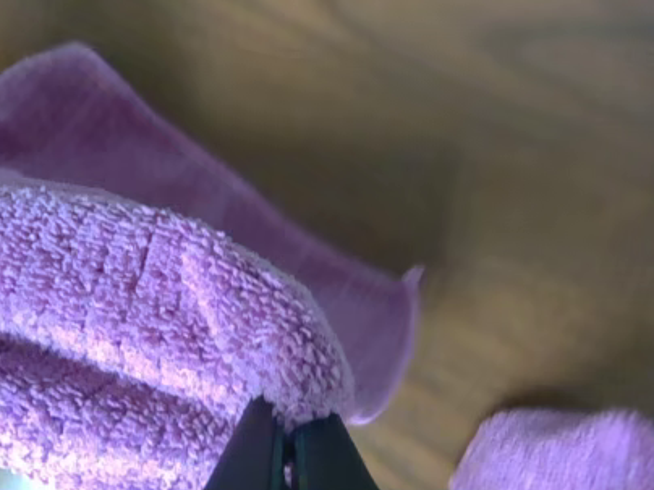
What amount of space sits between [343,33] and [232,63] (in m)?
0.07

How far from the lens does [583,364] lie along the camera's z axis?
0.28 meters

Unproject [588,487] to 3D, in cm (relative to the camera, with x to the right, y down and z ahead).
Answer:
(10.1, 9.4, 21.5)

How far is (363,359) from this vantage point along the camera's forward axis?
0.27 m

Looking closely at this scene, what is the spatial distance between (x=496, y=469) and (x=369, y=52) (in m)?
0.22

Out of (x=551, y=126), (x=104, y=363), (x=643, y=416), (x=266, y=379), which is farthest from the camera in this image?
(x=551, y=126)

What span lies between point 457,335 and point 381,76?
14.8 centimetres

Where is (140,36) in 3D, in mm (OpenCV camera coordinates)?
(-113, -126, 305)

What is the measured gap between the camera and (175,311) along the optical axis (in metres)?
0.12

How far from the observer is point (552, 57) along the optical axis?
0.30m

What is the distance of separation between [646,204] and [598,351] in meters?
0.08

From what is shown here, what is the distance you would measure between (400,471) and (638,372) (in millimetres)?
128

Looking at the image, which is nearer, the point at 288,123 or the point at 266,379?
the point at 266,379

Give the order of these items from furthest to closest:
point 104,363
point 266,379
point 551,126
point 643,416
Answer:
point 551,126
point 643,416
point 104,363
point 266,379

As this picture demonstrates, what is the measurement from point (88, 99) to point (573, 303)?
287mm

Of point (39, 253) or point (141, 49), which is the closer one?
point (39, 253)

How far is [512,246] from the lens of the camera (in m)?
0.29

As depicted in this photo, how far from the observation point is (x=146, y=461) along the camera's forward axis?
4.65 inches

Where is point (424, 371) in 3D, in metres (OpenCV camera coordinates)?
(0.050, 0.065, 0.277)

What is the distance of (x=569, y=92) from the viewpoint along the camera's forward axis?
0.973 feet

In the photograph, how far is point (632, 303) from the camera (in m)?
0.28

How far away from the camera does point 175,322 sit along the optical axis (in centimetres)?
12.2

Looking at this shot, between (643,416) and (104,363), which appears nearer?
(104,363)
